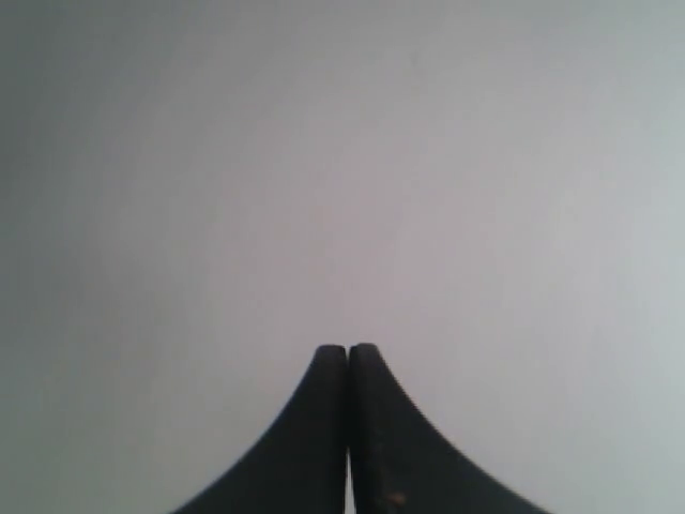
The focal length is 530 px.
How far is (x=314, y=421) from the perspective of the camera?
3.30 inches

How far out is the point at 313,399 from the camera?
0.297 feet

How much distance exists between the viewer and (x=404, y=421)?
0.276 feet

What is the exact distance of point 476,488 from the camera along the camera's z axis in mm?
65
